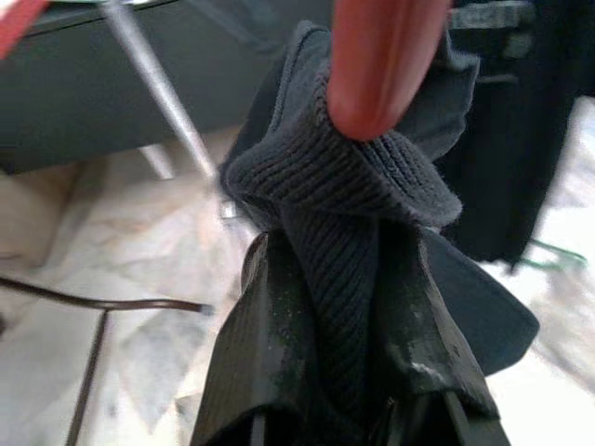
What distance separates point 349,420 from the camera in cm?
6.0

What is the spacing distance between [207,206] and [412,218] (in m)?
1.047

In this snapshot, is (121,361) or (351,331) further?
(121,361)

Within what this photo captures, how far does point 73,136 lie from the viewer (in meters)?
0.869

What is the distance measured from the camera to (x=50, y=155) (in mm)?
903

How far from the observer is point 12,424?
2.668 feet

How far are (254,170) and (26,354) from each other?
43.95 inches

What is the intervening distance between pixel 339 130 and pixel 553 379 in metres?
0.810

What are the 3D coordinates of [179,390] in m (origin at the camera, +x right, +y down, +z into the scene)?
(-0.257, 0.351, 0.776)

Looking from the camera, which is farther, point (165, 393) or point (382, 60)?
point (165, 393)

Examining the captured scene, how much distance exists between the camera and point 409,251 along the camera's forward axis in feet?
0.216

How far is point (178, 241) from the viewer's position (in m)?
1.009

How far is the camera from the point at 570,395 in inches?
25.61

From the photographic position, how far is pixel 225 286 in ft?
2.949

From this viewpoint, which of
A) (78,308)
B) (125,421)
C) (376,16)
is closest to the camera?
(376,16)

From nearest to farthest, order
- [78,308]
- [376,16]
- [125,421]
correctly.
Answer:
[376,16]
[125,421]
[78,308]

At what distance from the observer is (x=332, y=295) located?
0.060m

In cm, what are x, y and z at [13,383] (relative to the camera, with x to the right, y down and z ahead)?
(-67.2, 37.4, 86.5)

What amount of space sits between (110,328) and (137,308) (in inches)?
3.23

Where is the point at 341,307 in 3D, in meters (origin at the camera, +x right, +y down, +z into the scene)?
(0.006, 0.014, 0.060)

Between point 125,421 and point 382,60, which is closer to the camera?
point 382,60

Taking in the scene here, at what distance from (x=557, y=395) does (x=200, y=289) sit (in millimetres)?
748

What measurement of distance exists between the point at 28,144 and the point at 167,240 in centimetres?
38.9
